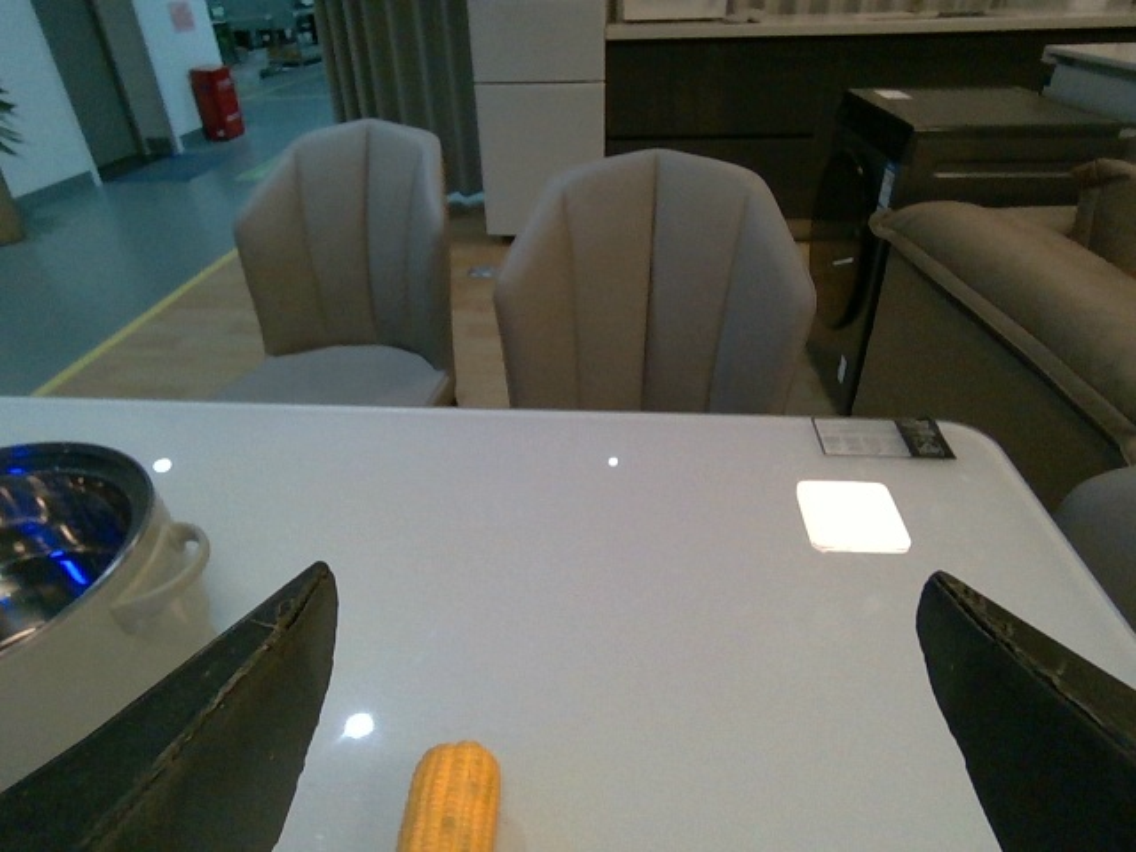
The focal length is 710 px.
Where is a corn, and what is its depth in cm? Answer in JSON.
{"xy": [455, 788], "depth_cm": 38.3}
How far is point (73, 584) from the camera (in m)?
0.513
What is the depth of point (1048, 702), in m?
0.076
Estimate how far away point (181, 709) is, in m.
0.071
